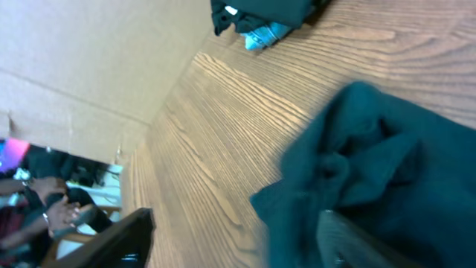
* **fingers to the dark garment at x=377, y=164 forward along the approach axis:** 3.8 inches
* **the dark garment at x=377, y=164 offset from gripper (L/R):** right: 4.5 inches
